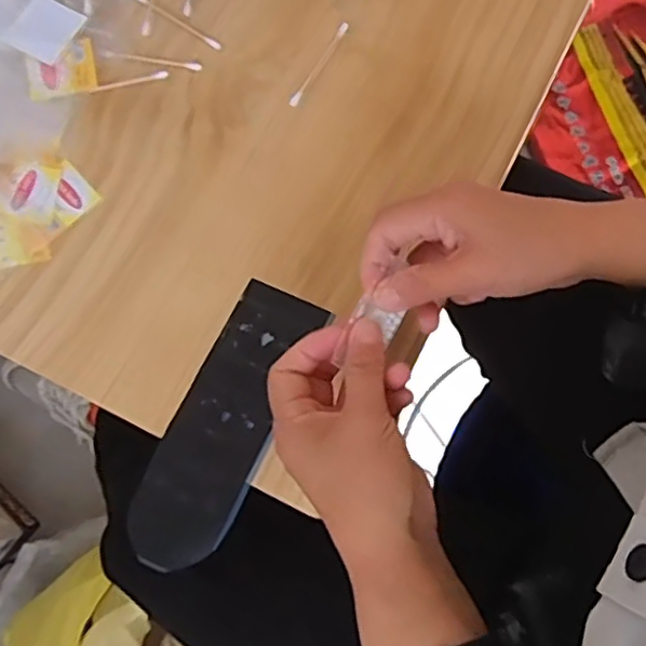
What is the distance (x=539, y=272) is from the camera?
1.022ft

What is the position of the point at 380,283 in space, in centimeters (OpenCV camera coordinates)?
(3.1, -2.1, 34.5)

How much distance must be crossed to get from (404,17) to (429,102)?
2.72 inches

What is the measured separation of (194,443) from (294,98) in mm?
236

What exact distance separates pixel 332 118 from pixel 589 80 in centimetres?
71.9

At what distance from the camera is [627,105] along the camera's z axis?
95.2cm

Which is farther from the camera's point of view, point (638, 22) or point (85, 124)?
point (638, 22)

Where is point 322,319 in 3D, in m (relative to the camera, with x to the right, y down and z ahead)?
(0.001, -0.003, 0.436)

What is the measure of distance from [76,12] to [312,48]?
163 millimetres

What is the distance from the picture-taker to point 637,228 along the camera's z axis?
29.2 centimetres

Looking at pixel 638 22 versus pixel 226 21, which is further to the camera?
pixel 638 22

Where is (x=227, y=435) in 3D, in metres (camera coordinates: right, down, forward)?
(-0.056, 0.068, 0.436)

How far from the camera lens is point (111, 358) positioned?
17.66 inches

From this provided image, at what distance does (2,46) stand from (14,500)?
70.4 cm

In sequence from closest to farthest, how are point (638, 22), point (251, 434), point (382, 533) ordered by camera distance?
point (382, 533) → point (251, 434) → point (638, 22)

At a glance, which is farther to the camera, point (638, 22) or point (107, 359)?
point (638, 22)

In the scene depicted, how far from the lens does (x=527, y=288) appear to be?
31.8 centimetres

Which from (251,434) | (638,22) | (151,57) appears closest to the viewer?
(251,434)

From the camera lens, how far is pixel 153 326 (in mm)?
448

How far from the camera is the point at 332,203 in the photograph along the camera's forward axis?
44.0 cm

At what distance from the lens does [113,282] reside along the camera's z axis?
1.490 feet

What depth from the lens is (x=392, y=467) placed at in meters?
0.31

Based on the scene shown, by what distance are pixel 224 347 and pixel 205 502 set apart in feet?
0.31
